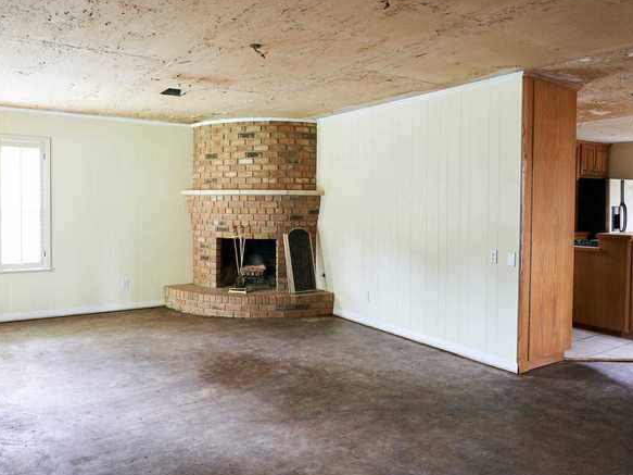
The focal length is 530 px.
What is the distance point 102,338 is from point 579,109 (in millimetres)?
5754

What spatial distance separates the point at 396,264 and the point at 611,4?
3367 mm

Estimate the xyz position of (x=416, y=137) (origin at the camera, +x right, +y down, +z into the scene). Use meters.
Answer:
(1.02, -1.02, 5.35)

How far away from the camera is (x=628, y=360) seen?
16.0ft

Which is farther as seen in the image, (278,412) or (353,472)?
(278,412)

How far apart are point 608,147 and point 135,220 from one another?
7.84m

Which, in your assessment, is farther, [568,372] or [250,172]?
[250,172]

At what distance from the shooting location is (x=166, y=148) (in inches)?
277

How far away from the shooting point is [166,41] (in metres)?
3.47

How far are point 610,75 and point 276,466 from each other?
3957mm

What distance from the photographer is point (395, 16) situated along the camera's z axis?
2992mm

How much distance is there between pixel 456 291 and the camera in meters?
4.99

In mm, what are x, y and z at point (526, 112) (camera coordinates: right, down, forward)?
(1723, -1029, 4327)

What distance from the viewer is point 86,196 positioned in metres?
6.45

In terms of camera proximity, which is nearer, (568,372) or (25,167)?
(568,372)

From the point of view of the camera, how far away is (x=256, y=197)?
21.8 ft

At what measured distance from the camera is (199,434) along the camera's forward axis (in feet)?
10.6

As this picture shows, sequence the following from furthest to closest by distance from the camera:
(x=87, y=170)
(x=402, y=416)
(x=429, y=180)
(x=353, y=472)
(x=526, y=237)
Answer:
(x=87, y=170)
(x=429, y=180)
(x=526, y=237)
(x=402, y=416)
(x=353, y=472)

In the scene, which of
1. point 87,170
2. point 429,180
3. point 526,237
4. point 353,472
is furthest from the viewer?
point 87,170

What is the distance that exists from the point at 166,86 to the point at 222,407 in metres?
2.93

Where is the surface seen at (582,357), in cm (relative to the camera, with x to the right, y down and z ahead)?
(244, 109, 491)

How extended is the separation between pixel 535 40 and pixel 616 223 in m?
6.11

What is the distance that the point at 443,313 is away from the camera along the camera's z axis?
16.9ft
